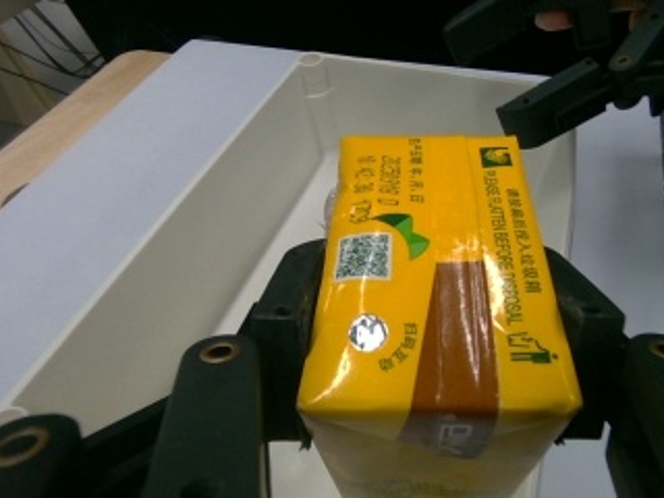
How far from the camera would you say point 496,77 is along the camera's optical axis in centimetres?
28.4

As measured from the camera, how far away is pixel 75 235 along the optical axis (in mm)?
355

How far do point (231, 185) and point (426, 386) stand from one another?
232 mm

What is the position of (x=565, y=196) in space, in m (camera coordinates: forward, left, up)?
(0.278, -0.151, 0.034)

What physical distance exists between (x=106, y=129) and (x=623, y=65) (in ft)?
1.397

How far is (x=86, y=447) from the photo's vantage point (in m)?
0.064

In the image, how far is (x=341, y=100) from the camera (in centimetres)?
34.3

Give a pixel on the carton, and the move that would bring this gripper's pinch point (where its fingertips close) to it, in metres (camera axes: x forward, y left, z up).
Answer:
(430, 312), offset (-0.037, 0.003, -0.003)

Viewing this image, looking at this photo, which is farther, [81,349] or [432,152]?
[81,349]

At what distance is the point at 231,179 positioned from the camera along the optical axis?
0.913 ft

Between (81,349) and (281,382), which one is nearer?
(281,382)

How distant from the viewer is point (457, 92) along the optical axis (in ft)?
0.979

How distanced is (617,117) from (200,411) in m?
0.420

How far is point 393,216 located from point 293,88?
26.1 centimetres

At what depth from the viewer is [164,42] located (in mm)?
1243

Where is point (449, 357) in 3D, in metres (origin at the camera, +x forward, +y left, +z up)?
(0.070, -0.019, -0.017)

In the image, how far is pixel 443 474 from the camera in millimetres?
87

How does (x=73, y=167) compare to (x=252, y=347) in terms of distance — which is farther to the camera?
(x=73, y=167)
